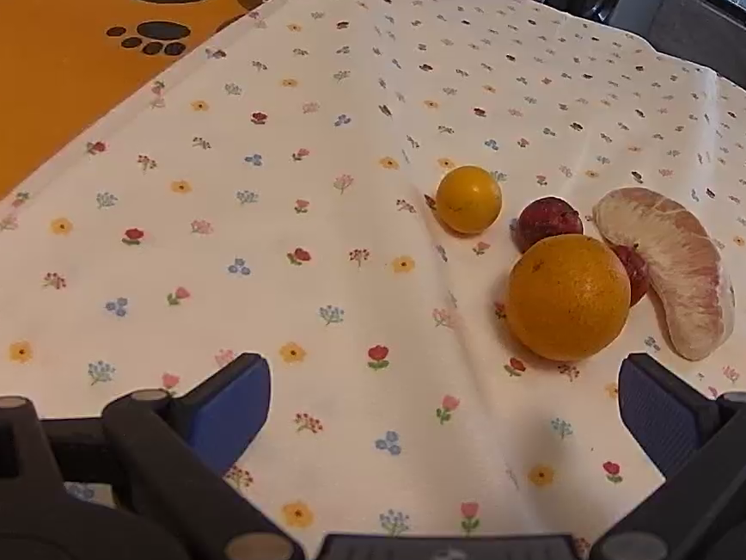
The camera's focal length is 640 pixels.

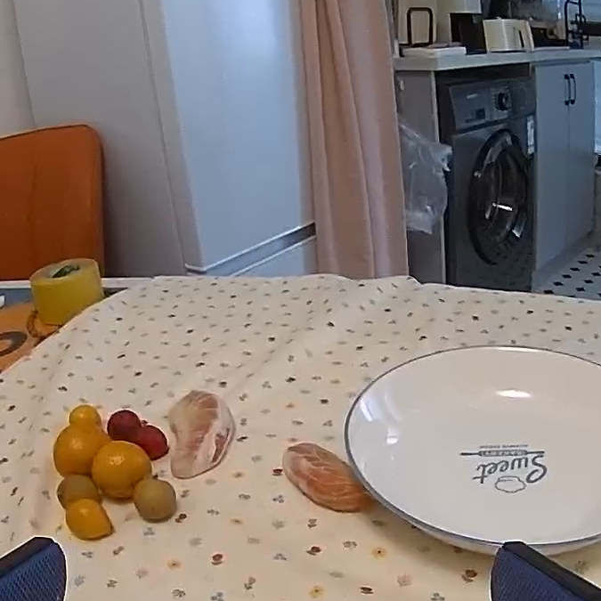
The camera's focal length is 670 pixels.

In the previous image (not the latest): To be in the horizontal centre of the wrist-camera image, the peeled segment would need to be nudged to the left.
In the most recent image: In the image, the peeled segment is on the left.
